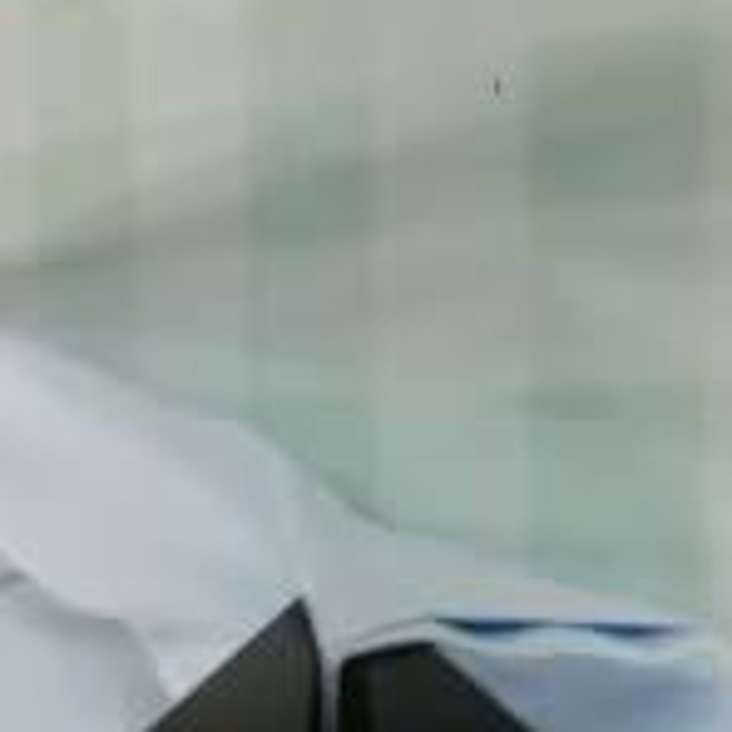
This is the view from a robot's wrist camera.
1. Estimate depth: the point at (492,368). Report lengths in m. Just the number.
0.262
2. depth of the point at (71,338)
Report lengths in m. Just the number.
0.335
3. camera to the point at (452,264) distance pls
Report lengths in m. Just the number.
0.268
4. Please tell me whether the point at (388,625) or the point at (551,363) is farther from the camera.
point at (551,363)
5. What's the 3D distance the point at (299,304) to the point at (551,363) in m? Just the number.
0.071
6. distance camera the point at (487,254)
Report lengths in m. Just the number.
0.263
7. Work out how far the point at (299,304) is from the camera's viewpoint. Report lengths in m. Just the number.
0.292
